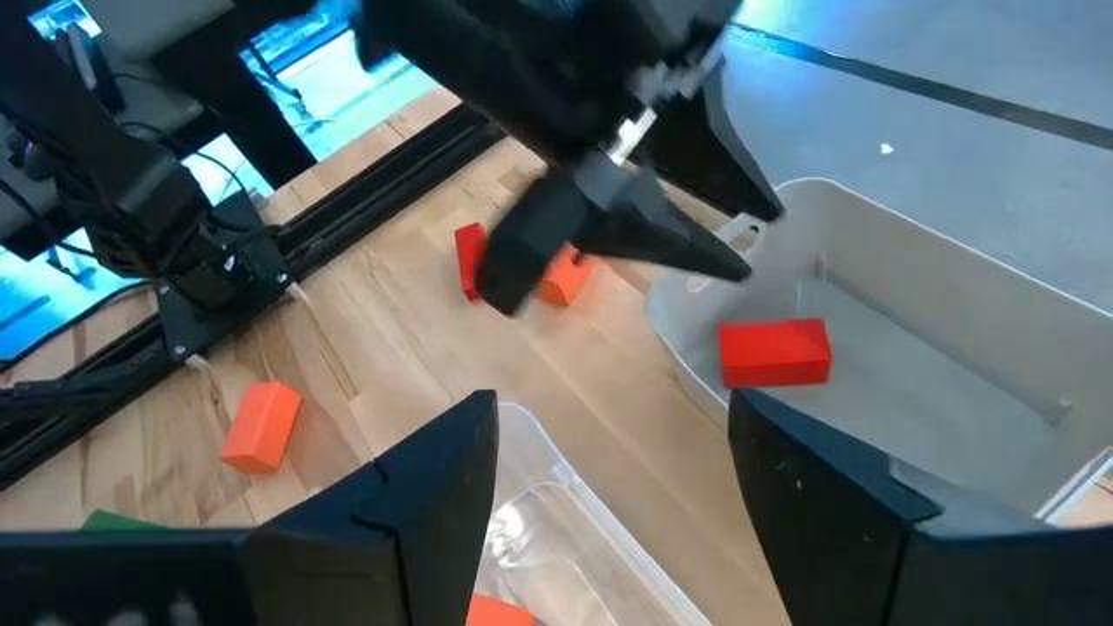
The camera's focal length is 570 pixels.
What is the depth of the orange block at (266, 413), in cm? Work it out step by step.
Physical size ≈ 6.8 cm
Endpoints: (247, 471), (277, 381)
Size in the image = √((277 - 247)² + (471 - 381)²) = 95 px
Distance = focal length × physical size / size in the image = 570 × 6.8 / 95 = 40.8 cm
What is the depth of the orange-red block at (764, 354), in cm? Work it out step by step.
Physical size ≈ 6.0 cm
Endpoints: (720, 357), (829, 350)
Size in the image = √((829 - 720)² + (357 - 350)²) = 109 px
Distance = focal length × physical size / size in the image = 570 × 6.0 / 109 = 31.4 cm
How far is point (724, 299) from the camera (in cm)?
36.2
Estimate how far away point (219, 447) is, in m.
0.445
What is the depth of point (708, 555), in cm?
30.2
